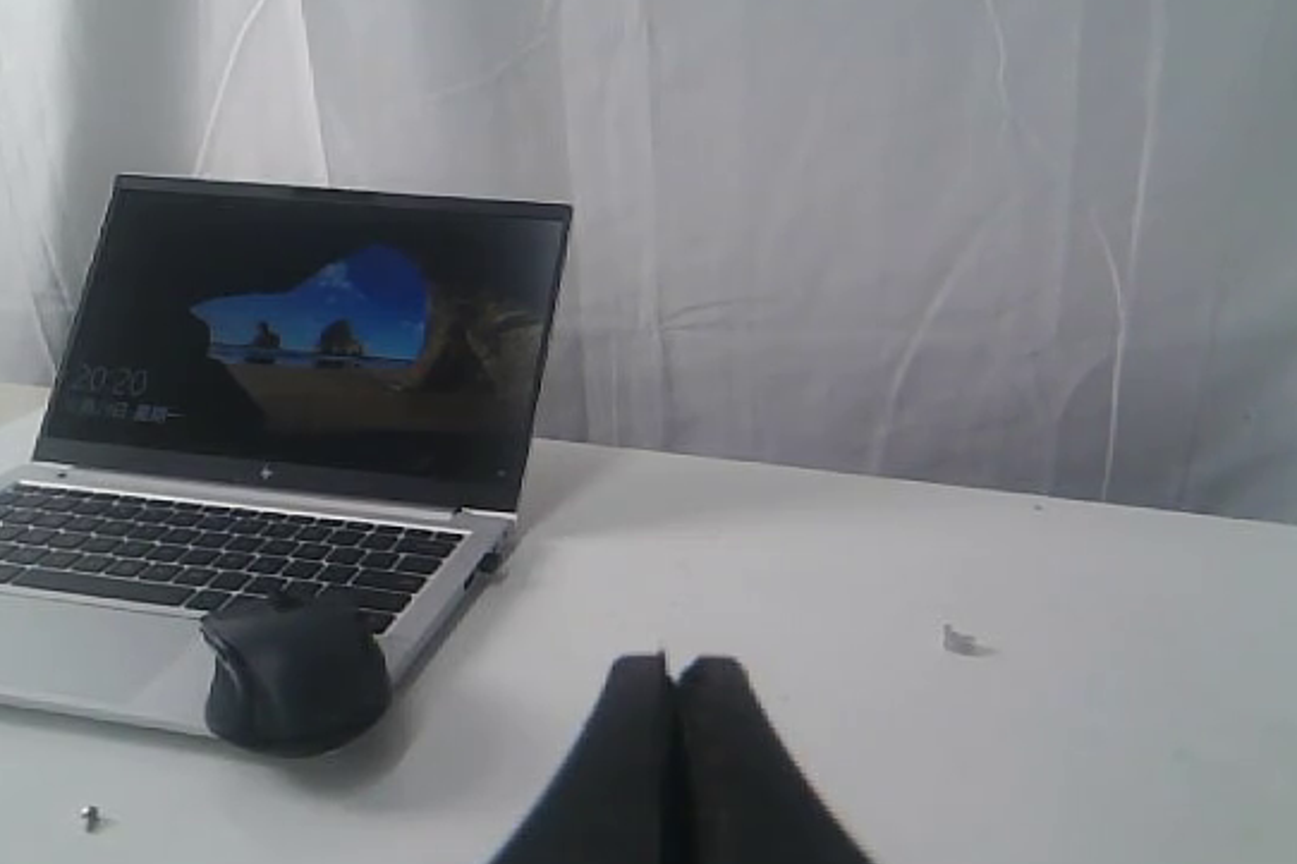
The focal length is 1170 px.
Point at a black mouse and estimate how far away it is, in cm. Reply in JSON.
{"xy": [288, 671], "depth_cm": 45.6}
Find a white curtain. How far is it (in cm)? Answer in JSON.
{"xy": [977, 192], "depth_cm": 76.8}
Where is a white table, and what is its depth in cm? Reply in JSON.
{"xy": [1145, 769], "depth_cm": 47.8}
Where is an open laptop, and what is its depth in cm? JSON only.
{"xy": [262, 455], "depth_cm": 68.2}
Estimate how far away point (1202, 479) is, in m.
0.80
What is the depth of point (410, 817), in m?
0.44
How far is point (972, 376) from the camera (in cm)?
80.9
